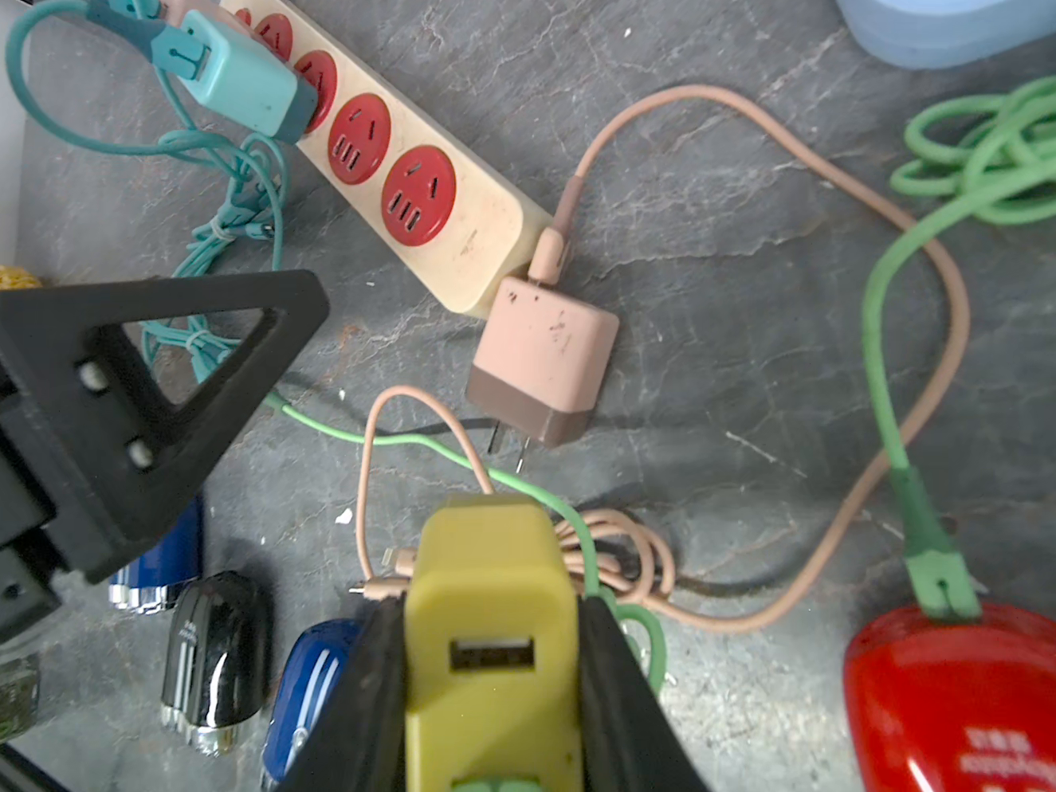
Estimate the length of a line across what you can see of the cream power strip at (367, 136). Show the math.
Physical size ≈ 4.8 cm
Edge pixels: (330, 182), (402, 95)
Size in pixels = √((402 − 330)² + (182 − 95)²) = 113 px
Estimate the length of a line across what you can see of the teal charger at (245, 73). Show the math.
Physical size ≈ 3.1 cm
Edge pixels: (223, 115), (261, 43)
Size in pixels = √((261 − 223)² + (115 − 43)²) = 81 px
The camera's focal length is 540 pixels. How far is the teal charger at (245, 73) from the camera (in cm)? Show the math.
Depth = focal length × physical size / size in pixels = 540 × 3.1 / 81 = 20.7 cm
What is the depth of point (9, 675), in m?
0.410
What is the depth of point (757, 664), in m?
0.158
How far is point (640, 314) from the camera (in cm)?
18.7
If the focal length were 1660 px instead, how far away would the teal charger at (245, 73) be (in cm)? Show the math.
Depth = focal length × physical size / size in pixels = 1660 × 3.1 / 81 = 63.5 cm
